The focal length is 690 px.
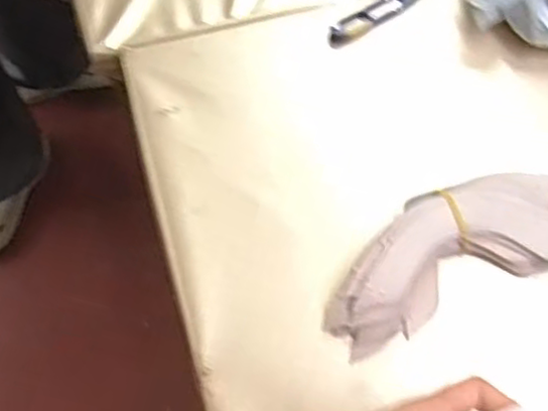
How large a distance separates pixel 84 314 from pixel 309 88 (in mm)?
895

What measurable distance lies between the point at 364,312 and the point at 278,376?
0.221 feet

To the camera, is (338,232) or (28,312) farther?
(28,312)

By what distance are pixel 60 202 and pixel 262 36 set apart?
867mm

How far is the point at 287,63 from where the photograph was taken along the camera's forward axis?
54.6 centimetres

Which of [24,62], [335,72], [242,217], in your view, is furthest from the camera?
[24,62]

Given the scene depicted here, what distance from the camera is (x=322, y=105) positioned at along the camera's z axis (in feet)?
1.75

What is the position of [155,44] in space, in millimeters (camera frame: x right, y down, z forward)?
(-92, -127, 554)

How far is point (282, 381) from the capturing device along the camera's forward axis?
44.6 centimetres

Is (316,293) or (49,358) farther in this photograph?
(49,358)

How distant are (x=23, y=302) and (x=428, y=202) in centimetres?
100.3

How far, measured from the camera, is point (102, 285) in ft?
4.32

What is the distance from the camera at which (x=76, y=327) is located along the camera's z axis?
1297 mm

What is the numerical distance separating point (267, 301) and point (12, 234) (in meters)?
0.94

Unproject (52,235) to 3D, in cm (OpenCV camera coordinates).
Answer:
(-39.5, 5.2, 132.3)

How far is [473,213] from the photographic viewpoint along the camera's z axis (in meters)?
0.47

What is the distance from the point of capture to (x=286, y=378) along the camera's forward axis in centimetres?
44.6

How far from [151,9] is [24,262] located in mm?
855

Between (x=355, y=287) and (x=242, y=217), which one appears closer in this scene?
(x=355, y=287)

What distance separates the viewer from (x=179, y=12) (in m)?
0.57

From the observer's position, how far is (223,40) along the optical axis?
1.825 ft

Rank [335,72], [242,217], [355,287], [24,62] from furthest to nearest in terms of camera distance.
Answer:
1. [24,62]
2. [335,72]
3. [242,217]
4. [355,287]

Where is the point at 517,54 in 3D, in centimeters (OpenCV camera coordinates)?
(19.7, -12.3, 53.4)
